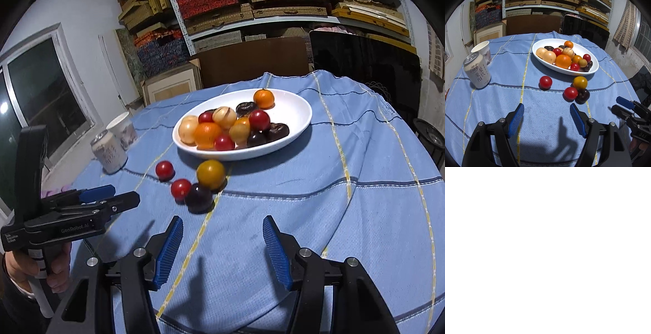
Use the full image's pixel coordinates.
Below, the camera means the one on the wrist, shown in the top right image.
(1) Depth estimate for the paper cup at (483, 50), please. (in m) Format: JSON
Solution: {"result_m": 0.167}
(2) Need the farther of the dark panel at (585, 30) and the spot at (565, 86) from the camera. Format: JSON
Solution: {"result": "dark panel at (585, 30)"}
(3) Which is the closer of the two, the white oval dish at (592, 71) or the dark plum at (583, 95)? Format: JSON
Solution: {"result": "dark plum"}
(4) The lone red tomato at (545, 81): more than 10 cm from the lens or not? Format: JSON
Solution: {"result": true}
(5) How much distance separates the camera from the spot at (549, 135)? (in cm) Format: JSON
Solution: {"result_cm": 12.6}
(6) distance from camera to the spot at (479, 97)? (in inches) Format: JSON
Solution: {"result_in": 5.9}
